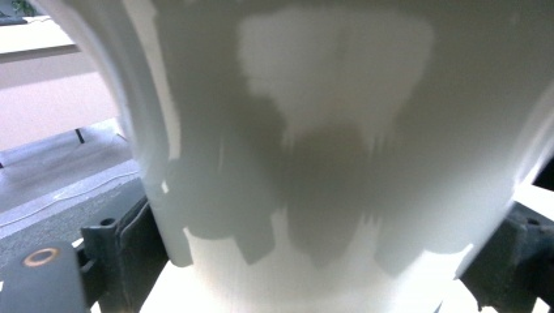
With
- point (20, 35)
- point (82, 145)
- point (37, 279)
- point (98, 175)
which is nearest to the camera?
point (37, 279)

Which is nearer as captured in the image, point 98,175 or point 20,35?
point 20,35

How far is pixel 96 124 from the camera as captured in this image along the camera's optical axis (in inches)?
83.80

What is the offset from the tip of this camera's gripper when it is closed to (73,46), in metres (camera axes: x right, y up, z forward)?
(-0.866, 0.474, 1.071)

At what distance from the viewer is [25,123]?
1177 millimetres

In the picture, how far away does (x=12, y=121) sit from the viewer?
1.146 m

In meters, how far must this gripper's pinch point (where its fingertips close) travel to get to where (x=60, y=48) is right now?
1.451

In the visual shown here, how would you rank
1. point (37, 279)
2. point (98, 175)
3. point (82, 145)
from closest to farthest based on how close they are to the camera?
point (37, 279), point (98, 175), point (82, 145)

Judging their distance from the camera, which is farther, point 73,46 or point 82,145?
point 82,145

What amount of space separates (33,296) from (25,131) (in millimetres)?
1535

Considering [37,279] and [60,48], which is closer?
[37,279]

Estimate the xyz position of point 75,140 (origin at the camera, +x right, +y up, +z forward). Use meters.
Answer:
(-1.381, 0.113, 1.924)

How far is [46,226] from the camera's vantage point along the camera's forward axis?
1191mm

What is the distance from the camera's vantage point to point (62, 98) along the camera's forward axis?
1.230m

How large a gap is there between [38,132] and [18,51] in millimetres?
336

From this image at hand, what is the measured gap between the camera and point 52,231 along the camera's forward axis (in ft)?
3.800

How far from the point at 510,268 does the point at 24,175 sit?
213.2 cm

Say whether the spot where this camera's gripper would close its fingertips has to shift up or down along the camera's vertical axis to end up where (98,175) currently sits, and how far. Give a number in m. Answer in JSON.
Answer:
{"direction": "down", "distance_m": 0.098}

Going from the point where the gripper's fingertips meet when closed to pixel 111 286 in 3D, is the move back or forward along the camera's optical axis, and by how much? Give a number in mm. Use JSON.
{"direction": "back", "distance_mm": 49}

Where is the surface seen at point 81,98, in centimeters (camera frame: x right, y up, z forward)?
(-89.1, 26.6, 128.3)

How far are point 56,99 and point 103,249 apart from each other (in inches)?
59.17

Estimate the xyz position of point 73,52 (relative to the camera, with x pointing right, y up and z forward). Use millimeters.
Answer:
(-863, 442, 1193)

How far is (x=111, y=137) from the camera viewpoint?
195.9 centimetres

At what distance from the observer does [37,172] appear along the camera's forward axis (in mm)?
1607

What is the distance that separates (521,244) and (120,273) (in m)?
0.087

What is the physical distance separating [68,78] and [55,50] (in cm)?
12.0

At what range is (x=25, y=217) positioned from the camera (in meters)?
1.308
